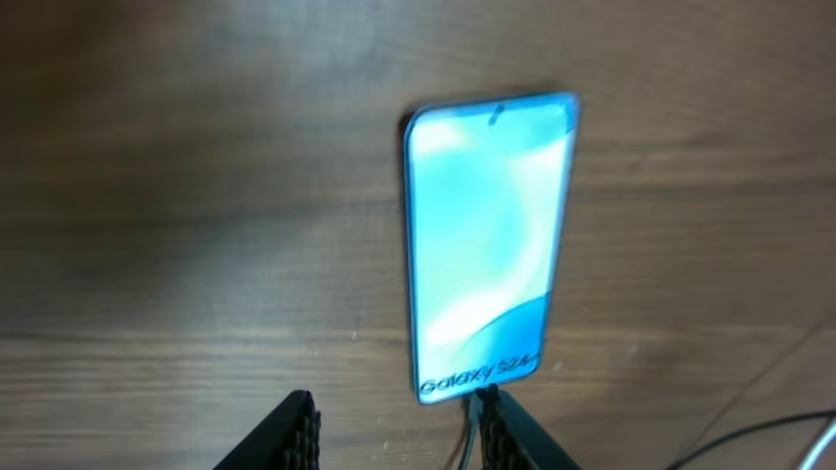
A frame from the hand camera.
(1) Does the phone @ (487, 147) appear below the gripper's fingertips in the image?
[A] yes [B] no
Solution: [B]
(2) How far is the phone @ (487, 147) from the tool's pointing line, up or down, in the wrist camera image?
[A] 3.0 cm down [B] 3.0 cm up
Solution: [B]
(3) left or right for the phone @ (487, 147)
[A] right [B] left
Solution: [A]
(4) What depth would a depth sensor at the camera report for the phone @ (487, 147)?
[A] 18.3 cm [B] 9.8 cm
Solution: [A]
